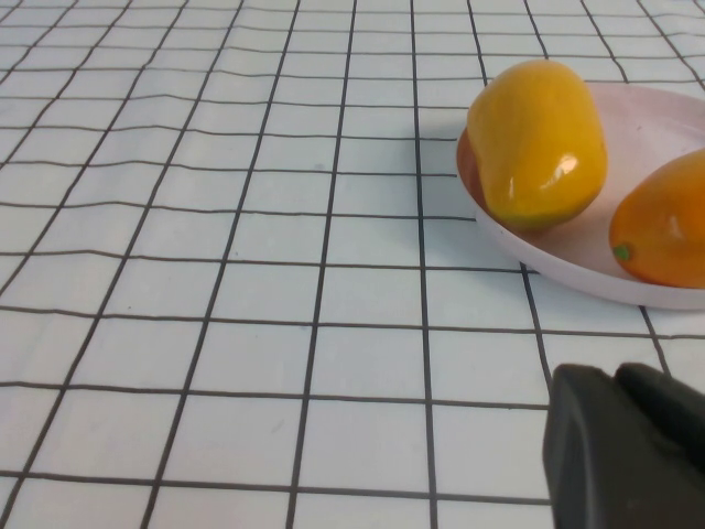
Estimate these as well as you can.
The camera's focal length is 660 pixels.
the pink plate near [573, 265] z-depth:
28cm.
camera range to the spot at [239, 57]:
47cm.
depth of the spot at [85, 402]:
26cm.
the spot at [674, 330] depth (from camera):
28cm.
closer to camera (the spot at [432, 428] vs the spot at [620, 274]):
The spot at [432, 428].
farther object (the spot at [94, 327] | the spot at [664, 507]):
The spot at [94, 327].
